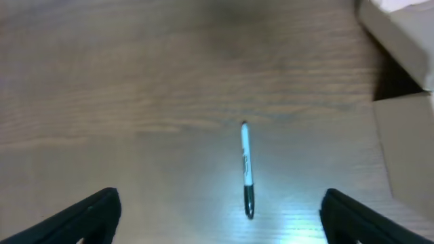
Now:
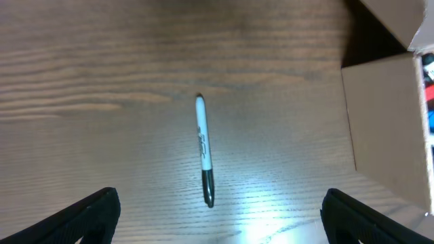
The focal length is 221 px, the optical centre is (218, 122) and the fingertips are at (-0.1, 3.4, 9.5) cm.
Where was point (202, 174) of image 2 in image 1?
[244, 189]
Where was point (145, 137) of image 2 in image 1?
[199, 155]
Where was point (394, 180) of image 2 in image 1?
[423, 203]
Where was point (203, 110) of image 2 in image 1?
[247, 134]
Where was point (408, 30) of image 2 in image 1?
[421, 75]
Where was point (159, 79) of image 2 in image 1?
[211, 108]
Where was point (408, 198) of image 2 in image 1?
out of view
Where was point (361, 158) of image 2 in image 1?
[396, 185]
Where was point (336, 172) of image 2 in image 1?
[371, 198]
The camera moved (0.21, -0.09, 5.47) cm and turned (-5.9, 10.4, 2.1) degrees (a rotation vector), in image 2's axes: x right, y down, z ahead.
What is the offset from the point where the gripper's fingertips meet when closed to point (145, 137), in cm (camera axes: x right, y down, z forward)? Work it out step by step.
Match in image 1: (199, 155)
Lens distortion: small
With the camera's turn undone = (199, 155) rotated by (5.9, -10.4, -2.1) degrees = (159, 134)
Shift in x = 159 - 145 = 14 px
Pixels from centre = 159 - 218 = -59 px
Depth = (focal length · move right - pixels from centre · move ahead) / shift = (221 · 0.21 - (-59) · 5.47) / 14 = (46.41 - (-322.73)) / 14 = 369.14 / 14 = 26.4 cm
Right of the camera = (x - centre x) · depth / focal length = (145 - 218) · 26.4 / 221 = -8.7 cm
Down from the camera = (y - centre y) · depth / focal length = (137 - 122) · 26.4 / 221 = 1.8 cm
Offset = (right, down, depth) - fingertips = (-8.7, 1.8, 26.4) - (-0.1, 3.4, 9.5) = (-8.6, -1.6, 16.9) cm
Would closing now pinch that exact spot? no
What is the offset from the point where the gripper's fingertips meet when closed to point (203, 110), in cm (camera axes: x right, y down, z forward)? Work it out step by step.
Match in image 1: (247, 134)
Lens distortion: small
With the camera's turn undone = (247, 134) rotated by (5.9, -10.4, -2.1) degrees = (207, 111)
Shift in x = 207 - 203 = 4 px, too small to triangulate
Estimated depth ≈ 25.8 cm
Right of the camera = (x - centre x) · depth / focal length = (203 - 218) · 25.8 / 221 = -1.8 cm
Down from the camera = (y - centre y) · depth / focal length = (110 - 122) · 25.8 / 221 = -1.4 cm
Offset = (right, down, depth) - fingertips = (-1.8, -1.4, 25.8) - (-0.1, 3.4, 9.5) = (-1.7, -4.8, 16.3) cm
Would closing now pinch that exact spot? no
